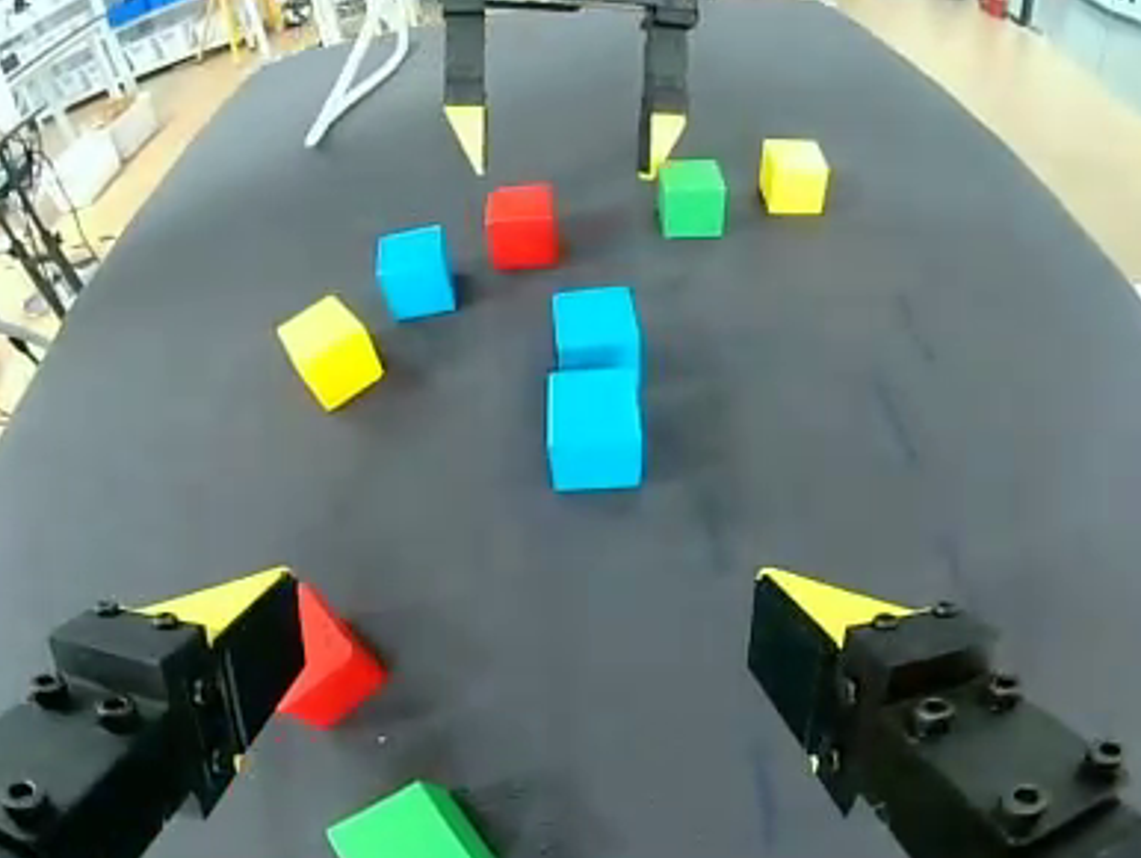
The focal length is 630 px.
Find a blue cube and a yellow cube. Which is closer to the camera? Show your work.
Blue cube: pixel (598, 442), depth ≈ 19.7 cm
Yellow cube: pixel (329, 344), depth ≈ 23.8 cm
Depths: 19.7 < 23.8
Closer: blue cube
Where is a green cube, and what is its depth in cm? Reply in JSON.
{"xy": [690, 181], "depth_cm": 28.9}
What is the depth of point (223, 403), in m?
0.27
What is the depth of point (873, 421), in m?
0.22
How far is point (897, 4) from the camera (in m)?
2.99
